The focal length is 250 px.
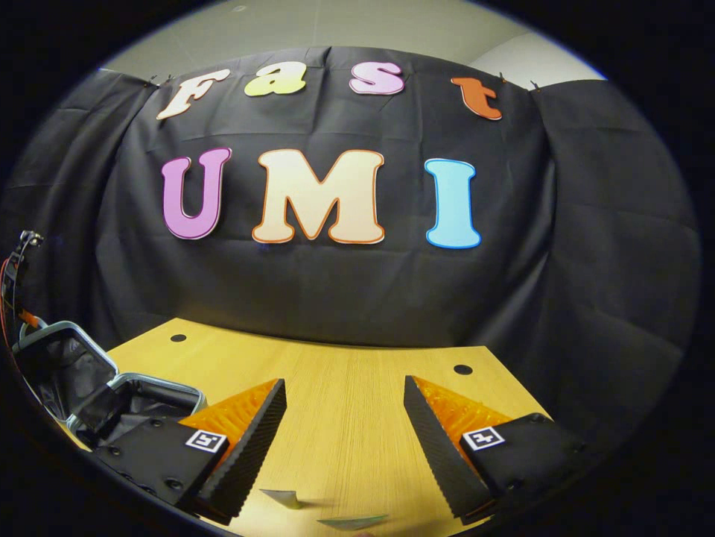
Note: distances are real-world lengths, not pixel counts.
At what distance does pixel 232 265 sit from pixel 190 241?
7.27 inches

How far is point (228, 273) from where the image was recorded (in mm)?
639

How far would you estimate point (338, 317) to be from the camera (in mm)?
663

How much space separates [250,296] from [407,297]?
18.04 inches

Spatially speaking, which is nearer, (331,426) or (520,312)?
(331,426)

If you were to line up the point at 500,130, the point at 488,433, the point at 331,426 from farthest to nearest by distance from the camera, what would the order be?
the point at 500,130 > the point at 331,426 > the point at 488,433

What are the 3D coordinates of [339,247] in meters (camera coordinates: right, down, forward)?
(-0.048, -0.064, 0.628)

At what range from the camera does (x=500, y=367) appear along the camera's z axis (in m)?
0.55

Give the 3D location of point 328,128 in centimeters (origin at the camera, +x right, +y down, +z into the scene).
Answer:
(-8.2, -47.5, 59.2)

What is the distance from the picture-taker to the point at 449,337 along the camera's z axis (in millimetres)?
679

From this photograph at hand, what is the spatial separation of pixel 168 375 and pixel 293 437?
364 millimetres

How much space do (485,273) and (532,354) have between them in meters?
0.42

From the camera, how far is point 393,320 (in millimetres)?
661

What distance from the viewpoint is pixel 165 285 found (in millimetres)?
643

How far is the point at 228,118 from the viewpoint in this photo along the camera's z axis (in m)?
0.57

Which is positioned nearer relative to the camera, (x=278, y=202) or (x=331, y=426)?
(x=331, y=426)

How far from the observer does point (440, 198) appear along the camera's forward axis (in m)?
0.60

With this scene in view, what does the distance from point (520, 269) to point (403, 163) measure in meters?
0.52

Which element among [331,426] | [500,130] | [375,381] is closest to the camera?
[331,426]

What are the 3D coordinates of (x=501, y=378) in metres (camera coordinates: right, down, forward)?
(0.395, 0.331, 0.490)

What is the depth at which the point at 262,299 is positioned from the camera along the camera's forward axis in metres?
0.66

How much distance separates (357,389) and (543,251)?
0.75 m

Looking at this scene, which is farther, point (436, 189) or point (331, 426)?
point (436, 189)
